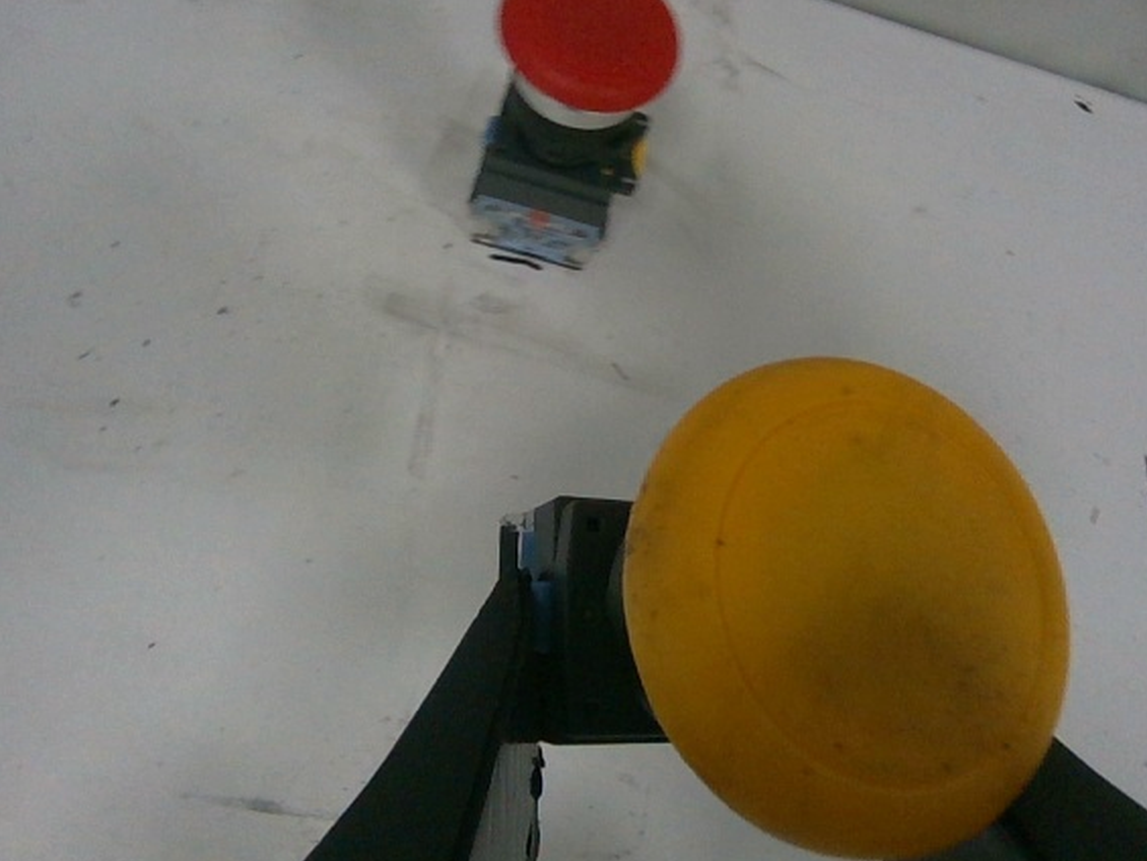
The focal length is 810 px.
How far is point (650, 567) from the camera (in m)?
0.07
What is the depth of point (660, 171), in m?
0.25
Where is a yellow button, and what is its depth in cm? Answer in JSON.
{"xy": [847, 593], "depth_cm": 6.4}
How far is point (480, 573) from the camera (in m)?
0.20
